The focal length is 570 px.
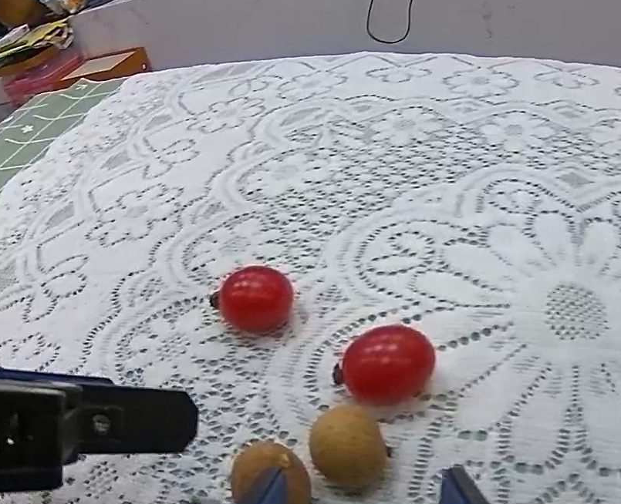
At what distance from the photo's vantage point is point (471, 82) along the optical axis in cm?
44.4

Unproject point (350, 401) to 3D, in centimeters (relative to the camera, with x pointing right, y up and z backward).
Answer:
(1.5, -5.8, -21.9)

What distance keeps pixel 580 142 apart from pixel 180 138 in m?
0.30

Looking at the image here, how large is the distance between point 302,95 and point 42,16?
2.10 metres

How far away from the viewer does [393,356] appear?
0.20 meters

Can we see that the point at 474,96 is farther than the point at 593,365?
Yes

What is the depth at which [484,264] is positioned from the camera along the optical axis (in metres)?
0.27

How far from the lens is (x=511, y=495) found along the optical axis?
0.17 m

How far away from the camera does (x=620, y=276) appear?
0.806 feet

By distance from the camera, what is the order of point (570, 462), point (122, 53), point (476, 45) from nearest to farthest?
point (570, 462) < point (476, 45) < point (122, 53)

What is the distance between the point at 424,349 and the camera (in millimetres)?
205

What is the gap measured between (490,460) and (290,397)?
0.08m

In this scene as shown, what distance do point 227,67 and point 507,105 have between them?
299 mm

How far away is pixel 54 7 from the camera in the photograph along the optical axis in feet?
6.55

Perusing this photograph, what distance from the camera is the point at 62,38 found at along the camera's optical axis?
1.96 m

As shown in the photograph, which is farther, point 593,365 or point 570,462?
point 593,365

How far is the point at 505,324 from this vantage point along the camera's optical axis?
23.4cm

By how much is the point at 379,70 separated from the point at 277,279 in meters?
0.30

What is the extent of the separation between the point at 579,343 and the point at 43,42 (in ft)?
7.15

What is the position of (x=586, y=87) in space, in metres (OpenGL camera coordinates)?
(0.216, 0.140, -0.416)

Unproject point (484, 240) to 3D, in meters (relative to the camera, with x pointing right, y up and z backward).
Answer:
(0.087, 0.007, -0.284)

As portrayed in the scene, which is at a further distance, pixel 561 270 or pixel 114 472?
pixel 561 270

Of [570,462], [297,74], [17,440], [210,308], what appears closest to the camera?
[17,440]
